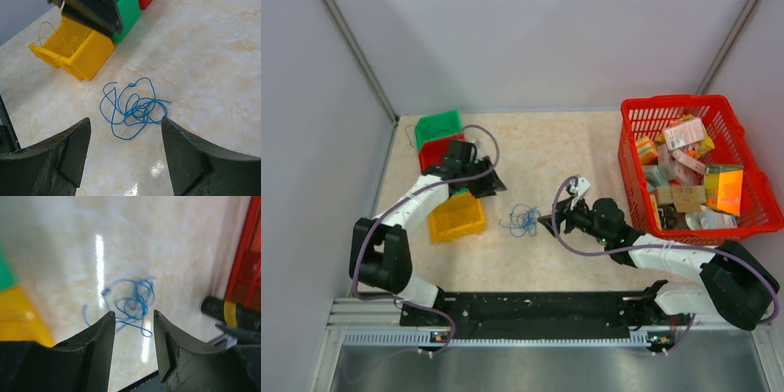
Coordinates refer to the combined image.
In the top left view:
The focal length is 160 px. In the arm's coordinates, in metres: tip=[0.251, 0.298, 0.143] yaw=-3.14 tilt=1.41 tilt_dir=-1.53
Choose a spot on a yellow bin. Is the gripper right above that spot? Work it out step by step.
Yellow bin: pixel (77, 55)
Spot straight below the gripper: (146, 151)
Offset right in the image ≈ -0.105 m
Offset up in the image ≈ 0.156 m
Image right, in the arm's axes = (cos(yaw), sin(yaw)) = (cos(-3.14), sin(-3.14)) = (-1.000, -0.002)
Image up, in the arm's axes = (-sin(yaw), cos(yaw)) = (0.002, -1.000)
Move = offset right · image right + offset up · image up = -0.105 · (-1.000, -0.002) + 0.156 · (0.002, -1.000) = (0.105, -0.156) m
New position = tip + move = (0.251, 0.298) + (0.105, -0.156) = (0.356, 0.142) m
Length of the move = √(0.105² + (-0.156)²) = 0.188 m
Lined up (within 0.02 m)? 0.188 ≥ 0.02, so no
